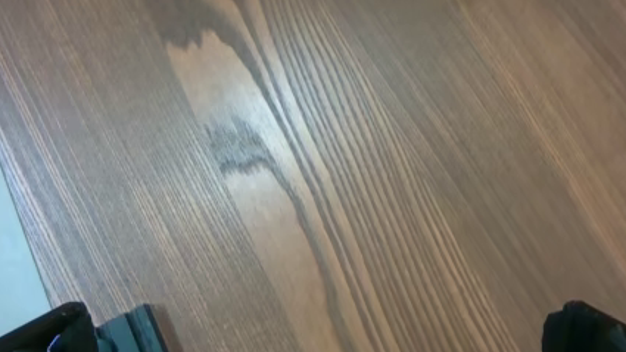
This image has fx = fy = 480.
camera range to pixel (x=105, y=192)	37cm.
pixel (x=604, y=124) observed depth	45cm.
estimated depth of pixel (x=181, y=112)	39cm.
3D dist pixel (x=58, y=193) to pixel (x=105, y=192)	3cm.
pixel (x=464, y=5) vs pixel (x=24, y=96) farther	Pixel (x=464, y=5).
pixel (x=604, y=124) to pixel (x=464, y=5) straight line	18cm.
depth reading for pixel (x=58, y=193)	36cm.
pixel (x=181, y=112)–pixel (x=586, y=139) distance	37cm.
